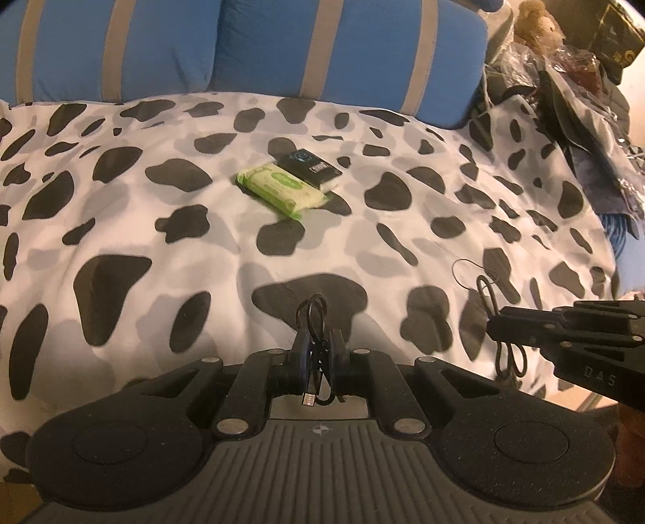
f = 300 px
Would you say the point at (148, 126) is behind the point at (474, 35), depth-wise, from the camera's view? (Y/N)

N.

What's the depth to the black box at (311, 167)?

About 0.360m.

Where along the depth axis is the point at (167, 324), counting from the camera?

About 0.212m.

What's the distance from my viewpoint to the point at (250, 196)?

About 0.339m.

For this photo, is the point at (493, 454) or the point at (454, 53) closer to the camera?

The point at (493, 454).

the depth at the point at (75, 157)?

About 0.307m.

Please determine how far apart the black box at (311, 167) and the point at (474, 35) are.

About 0.566m.

